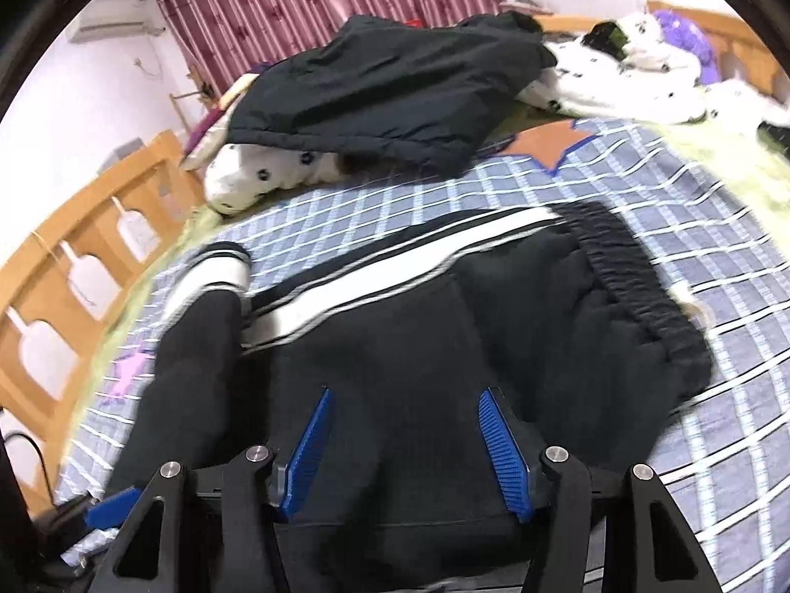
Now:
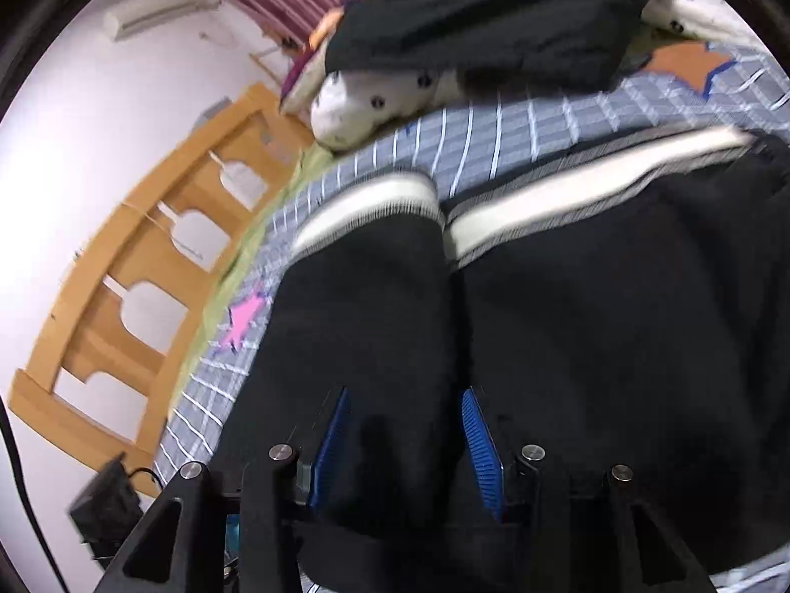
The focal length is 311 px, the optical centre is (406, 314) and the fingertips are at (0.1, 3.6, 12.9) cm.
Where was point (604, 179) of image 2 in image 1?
[417, 262]
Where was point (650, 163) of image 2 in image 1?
[460, 245]
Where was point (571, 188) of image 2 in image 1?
[388, 270]
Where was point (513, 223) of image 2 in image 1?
[336, 300]
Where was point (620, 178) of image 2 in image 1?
[432, 259]
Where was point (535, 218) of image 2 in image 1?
[355, 298]
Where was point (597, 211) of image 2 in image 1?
[406, 288]
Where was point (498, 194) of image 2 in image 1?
[330, 275]
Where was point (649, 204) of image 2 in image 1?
[453, 278]
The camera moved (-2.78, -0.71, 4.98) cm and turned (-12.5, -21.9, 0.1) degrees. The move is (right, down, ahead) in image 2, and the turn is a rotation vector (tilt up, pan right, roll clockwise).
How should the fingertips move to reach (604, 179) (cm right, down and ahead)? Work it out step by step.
In image 1: (417, 262)
Lens distortion: too large to triangulate
Depth by eye ≈ 13.7 cm
Right of the camera ≈ 11.2 cm
Down from the camera ≈ -7.6 cm
Offset = (right, down, depth) - fingertips = (11.2, -7.6, 13.7) - (0.1, 3.6, 12.9) = (11.1, -11.2, 0.8) cm
Would closing now pinch that exact spot? no
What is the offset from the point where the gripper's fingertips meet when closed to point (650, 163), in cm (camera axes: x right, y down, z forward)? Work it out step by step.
In image 1: (460, 245)
Lens distortion: too large to triangulate
Depth by eye ≈ 11.5 cm
Right of the camera ≈ 13.4 cm
Down from the camera ≈ -8.3 cm
Offset = (right, down, depth) - fingertips = (13.4, -8.3, 11.5) - (0.1, 3.6, 12.9) = (13.3, -11.9, -1.4) cm
Would closing now pinch that exact spot? no
